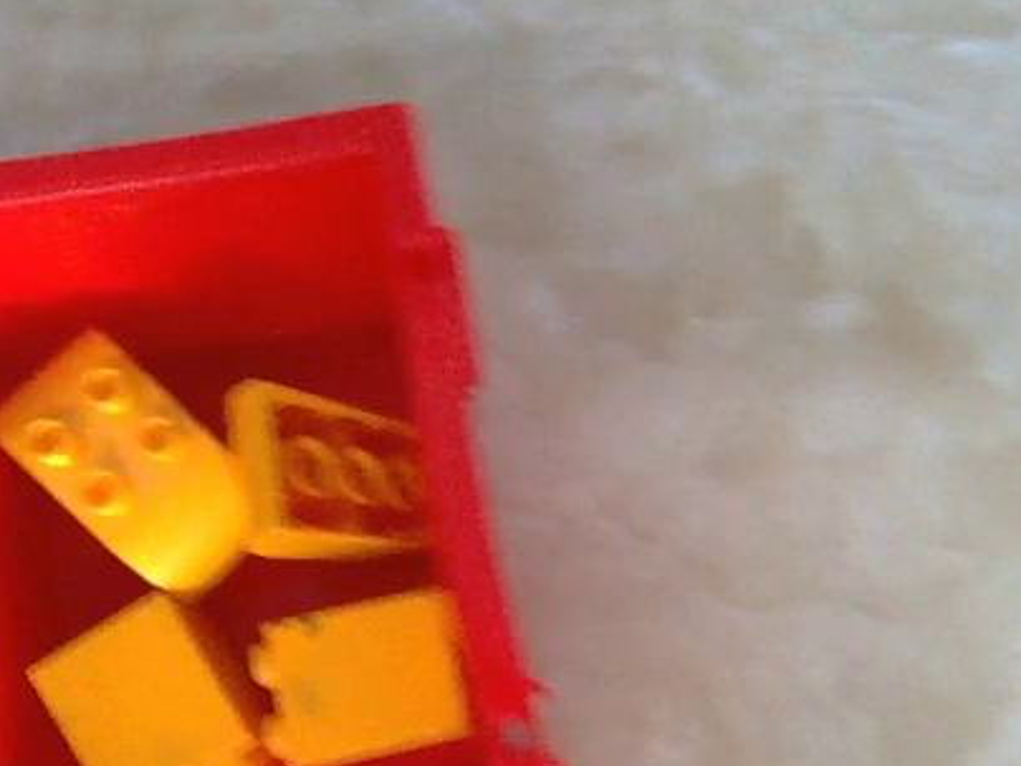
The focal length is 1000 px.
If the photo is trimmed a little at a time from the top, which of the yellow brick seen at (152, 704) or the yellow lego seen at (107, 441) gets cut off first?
the yellow lego
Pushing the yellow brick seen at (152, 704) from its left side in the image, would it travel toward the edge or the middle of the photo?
the middle
